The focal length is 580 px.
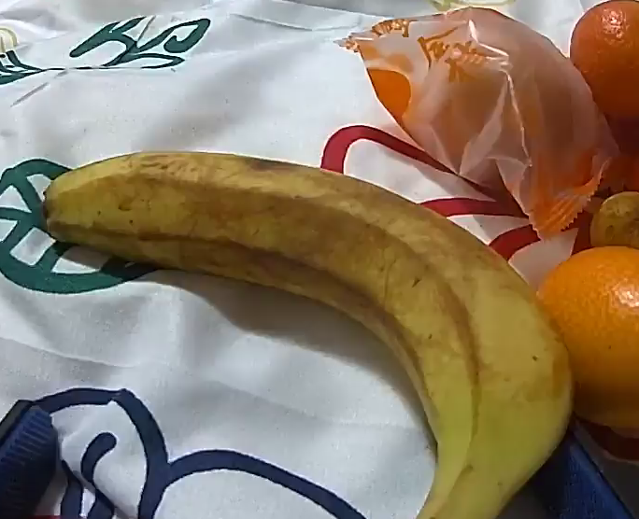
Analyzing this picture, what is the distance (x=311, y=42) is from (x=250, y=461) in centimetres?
17.3

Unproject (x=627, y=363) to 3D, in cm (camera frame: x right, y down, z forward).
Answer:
(5.8, 2.0, 9.7)

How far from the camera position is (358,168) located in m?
0.16

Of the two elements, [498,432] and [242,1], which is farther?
[242,1]

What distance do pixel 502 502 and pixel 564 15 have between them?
22.5 cm

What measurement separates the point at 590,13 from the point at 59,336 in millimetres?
175

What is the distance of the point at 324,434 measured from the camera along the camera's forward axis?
0.10m

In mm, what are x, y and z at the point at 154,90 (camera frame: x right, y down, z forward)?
(-53, -55, 176)

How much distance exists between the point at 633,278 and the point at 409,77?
8.9 centimetres

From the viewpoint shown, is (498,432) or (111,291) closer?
(498,432)

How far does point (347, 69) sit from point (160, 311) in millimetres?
126

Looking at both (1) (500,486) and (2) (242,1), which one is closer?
(1) (500,486)

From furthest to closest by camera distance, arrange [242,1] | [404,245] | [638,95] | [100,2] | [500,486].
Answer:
[100,2] > [242,1] > [638,95] > [404,245] > [500,486]

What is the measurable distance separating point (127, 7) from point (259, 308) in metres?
0.40

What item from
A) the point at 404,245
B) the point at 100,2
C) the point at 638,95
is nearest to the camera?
the point at 404,245

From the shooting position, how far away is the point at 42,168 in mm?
137

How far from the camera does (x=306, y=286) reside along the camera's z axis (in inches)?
4.61

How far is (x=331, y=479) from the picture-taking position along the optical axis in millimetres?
99

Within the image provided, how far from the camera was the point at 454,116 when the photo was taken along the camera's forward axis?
0.15 metres

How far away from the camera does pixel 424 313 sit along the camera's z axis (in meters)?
0.10

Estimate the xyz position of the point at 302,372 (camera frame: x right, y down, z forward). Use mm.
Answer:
(-3, 23, 115)

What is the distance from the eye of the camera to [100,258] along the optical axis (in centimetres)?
12.4

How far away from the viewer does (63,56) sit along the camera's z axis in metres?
0.21
